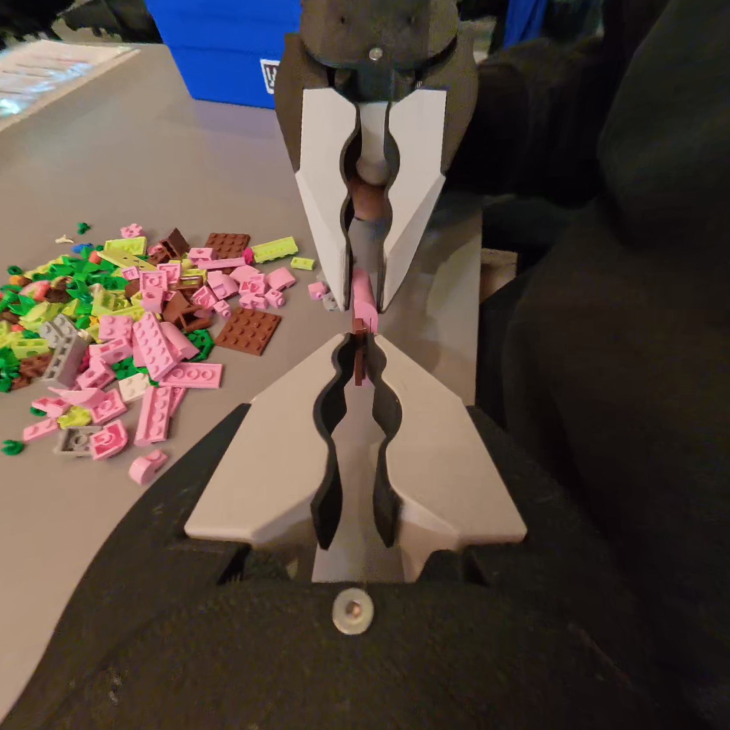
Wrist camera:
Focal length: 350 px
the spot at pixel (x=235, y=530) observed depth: 64 mm
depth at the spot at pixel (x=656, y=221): 159 mm
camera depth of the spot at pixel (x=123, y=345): 204 mm
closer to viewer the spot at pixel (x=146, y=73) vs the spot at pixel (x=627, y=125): the spot at pixel (x=627, y=125)
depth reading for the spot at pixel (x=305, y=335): 225 mm
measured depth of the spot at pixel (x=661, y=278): 150 mm
